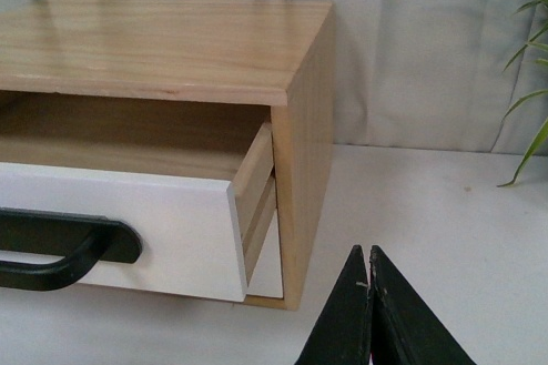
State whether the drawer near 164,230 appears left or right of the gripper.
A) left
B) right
A) left
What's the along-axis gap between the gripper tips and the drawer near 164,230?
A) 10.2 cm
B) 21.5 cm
A) 10.2 cm
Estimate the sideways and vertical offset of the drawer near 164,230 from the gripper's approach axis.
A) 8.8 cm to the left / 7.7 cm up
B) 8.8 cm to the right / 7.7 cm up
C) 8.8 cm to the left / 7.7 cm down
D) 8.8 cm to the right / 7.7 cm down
C) 8.8 cm to the left / 7.7 cm down
